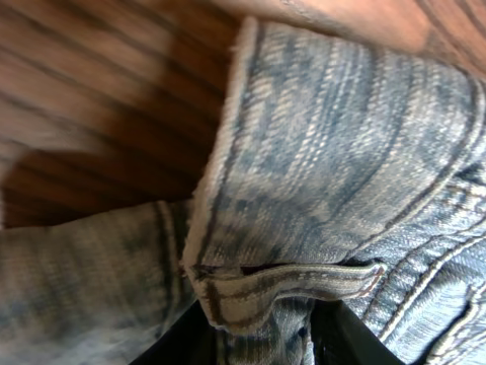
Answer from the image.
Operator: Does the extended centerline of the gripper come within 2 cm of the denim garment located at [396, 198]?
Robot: no
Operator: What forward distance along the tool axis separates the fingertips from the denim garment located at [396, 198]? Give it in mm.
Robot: 6 mm
